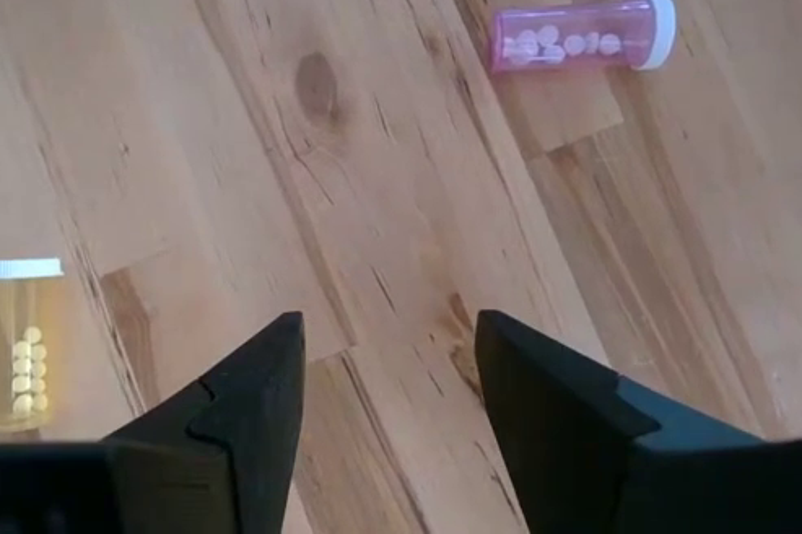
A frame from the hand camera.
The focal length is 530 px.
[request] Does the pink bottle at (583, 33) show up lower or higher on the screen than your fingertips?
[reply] higher
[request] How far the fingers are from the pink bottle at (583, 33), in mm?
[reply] 163 millimetres
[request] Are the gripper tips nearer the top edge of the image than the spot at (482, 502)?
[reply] yes
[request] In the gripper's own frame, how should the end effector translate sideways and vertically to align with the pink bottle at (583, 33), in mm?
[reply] right: 82 millimetres and up: 60 millimetres
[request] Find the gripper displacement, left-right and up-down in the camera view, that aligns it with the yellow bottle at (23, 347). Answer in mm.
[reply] left: 139 millimetres and down: 56 millimetres
